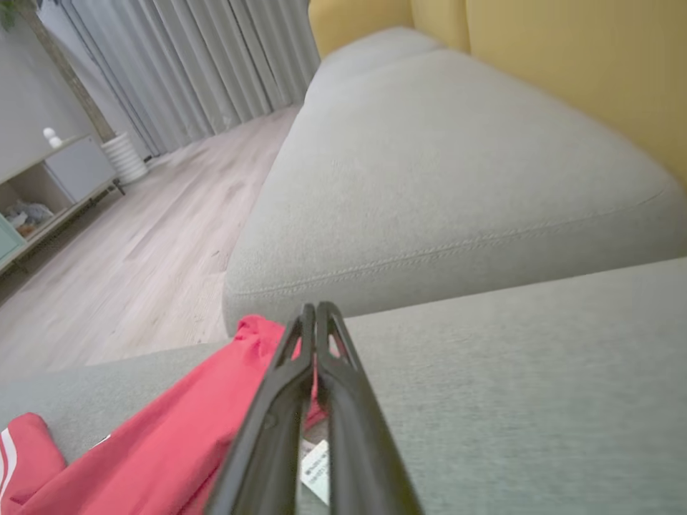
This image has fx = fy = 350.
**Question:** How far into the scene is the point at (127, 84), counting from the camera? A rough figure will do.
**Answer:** 3172 mm

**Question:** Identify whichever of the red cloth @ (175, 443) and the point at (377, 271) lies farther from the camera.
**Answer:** the point at (377, 271)

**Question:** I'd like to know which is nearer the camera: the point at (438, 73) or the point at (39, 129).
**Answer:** the point at (438, 73)

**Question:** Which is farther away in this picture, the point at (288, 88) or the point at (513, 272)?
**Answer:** the point at (288, 88)

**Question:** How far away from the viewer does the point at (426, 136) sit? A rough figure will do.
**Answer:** 566 mm

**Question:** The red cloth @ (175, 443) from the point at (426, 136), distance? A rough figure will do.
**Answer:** 523 mm

